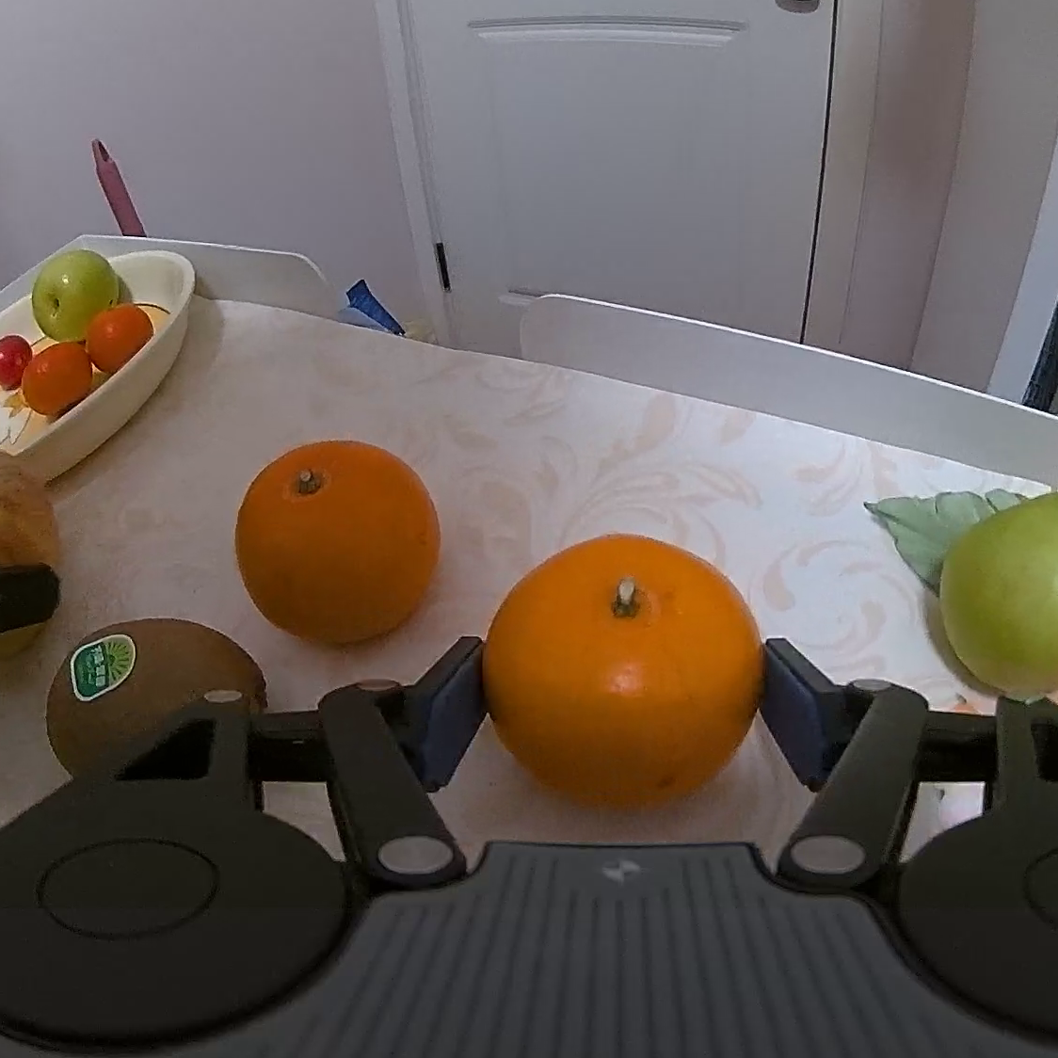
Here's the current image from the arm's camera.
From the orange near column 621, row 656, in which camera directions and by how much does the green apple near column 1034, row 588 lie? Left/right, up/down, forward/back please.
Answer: Right 9.7 centimetres, then up 0.5 centimetres, then forward 2.8 centimetres
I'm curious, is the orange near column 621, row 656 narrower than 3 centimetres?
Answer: No
